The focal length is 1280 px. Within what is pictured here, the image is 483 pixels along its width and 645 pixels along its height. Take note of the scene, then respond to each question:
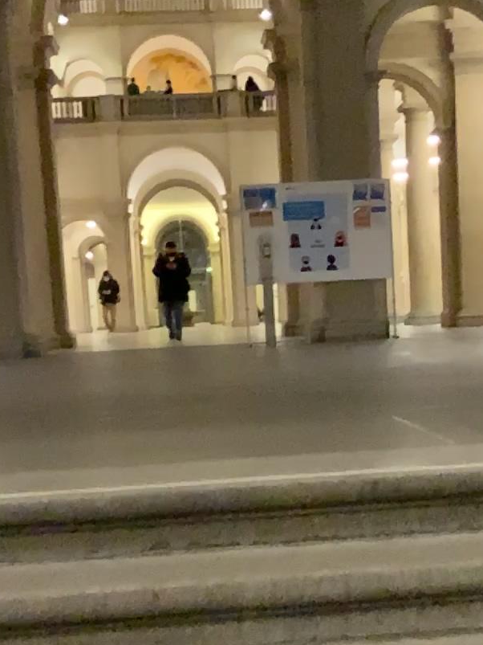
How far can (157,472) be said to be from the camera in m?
2.97

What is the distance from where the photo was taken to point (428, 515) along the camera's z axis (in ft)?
9.08

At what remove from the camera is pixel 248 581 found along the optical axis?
2559 mm

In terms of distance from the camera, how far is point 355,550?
2632 mm

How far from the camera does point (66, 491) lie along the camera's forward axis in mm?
2845
